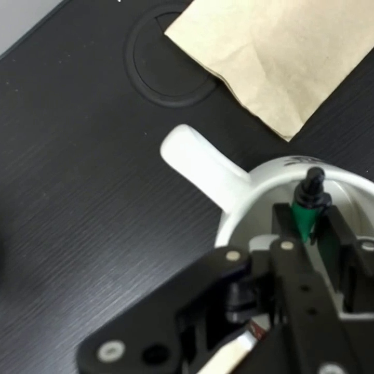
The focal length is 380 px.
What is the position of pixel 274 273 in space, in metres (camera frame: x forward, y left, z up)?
(0.109, -0.026, -0.025)

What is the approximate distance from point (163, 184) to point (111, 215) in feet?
0.139

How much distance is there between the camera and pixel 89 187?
276 mm

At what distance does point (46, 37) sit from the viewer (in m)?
0.273

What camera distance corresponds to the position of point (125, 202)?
0.894 feet

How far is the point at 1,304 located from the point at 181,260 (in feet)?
0.447

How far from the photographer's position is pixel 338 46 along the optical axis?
0.234 metres

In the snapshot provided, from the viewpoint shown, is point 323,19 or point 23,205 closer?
point 323,19

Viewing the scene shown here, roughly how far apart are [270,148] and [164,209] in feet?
0.278

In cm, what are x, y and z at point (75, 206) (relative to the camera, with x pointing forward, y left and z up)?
(27.9, 7.7, -1.4)

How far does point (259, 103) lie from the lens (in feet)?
0.794

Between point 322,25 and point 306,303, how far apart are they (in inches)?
8.05

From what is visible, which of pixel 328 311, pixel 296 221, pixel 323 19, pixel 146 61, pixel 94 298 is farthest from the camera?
pixel 94 298

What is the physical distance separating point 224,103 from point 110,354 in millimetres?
198

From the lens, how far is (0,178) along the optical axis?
28.7cm

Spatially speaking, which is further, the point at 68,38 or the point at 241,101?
the point at 68,38

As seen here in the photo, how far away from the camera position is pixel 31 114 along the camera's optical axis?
0.917ft

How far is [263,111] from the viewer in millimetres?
242

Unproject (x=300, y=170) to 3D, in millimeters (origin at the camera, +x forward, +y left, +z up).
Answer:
(160, -49, 7)

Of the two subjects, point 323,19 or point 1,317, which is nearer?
point 323,19

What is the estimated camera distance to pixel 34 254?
0.287m

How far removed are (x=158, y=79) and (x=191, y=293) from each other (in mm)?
190

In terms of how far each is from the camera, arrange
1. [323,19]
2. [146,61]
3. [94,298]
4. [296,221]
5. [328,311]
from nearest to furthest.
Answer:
1. [328,311]
2. [296,221]
3. [323,19]
4. [146,61]
5. [94,298]
